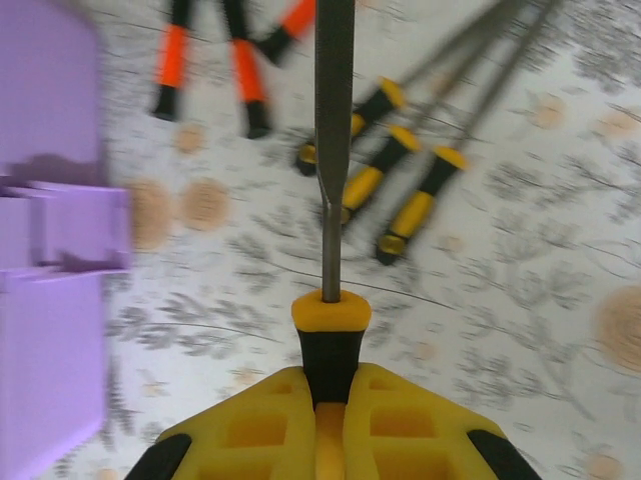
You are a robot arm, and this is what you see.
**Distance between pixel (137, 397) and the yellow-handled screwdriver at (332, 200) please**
21.9 cm

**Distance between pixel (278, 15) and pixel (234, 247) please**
12.4 cm

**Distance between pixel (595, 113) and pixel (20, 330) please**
27.1 cm

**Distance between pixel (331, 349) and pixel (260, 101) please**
15.4 cm

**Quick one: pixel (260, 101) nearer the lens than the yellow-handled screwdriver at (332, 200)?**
no

